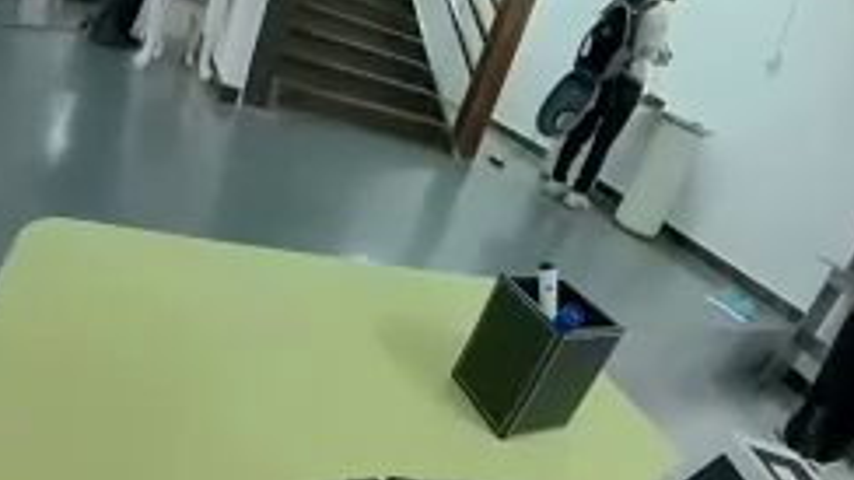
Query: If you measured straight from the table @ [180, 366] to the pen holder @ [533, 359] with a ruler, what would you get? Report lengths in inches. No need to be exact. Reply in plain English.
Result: From the table @ [180, 366] to the pen holder @ [533, 359] it is 11 inches.
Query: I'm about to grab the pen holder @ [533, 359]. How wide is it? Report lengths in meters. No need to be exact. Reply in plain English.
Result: For the pen holder @ [533, 359], the width is 0.11 meters.
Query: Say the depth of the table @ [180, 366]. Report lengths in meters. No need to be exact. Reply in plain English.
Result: In camera coordinates, the table @ [180, 366] has a depth of 0.38 meters.
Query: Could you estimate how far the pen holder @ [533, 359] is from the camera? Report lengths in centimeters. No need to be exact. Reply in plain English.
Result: The pen holder @ [533, 359] is at a depth of 41 centimeters.
